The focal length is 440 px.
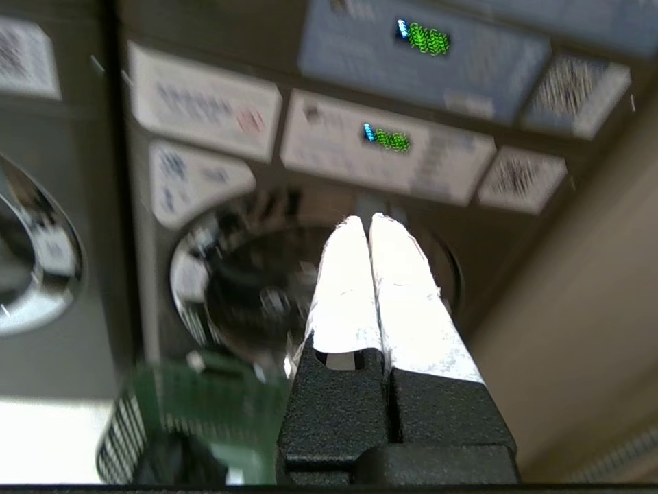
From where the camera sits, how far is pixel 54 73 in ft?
1.912

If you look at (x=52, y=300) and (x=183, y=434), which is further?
(x=183, y=434)

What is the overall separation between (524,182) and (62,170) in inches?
27.59

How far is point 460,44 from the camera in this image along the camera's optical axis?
51.4 centimetres

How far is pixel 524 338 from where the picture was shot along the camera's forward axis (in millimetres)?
916

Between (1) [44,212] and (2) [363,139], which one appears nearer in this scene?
(2) [363,139]

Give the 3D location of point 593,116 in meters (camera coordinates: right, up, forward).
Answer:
(0.350, 0.173, 0.586)

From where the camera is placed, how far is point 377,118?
579mm

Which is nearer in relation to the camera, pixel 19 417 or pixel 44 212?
pixel 44 212

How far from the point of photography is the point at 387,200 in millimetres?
673

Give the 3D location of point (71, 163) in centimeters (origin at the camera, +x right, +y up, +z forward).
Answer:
(-39.3, 12.7, 68.0)

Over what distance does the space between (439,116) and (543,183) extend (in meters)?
0.211

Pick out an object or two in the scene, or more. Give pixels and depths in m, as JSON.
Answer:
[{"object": "green basket", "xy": [192, 405], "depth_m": 1.065}]

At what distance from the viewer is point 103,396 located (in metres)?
1.148

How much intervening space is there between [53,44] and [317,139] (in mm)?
351

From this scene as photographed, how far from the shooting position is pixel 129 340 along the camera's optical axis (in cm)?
102.6

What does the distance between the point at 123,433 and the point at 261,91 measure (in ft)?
2.468

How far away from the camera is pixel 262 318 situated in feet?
2.910
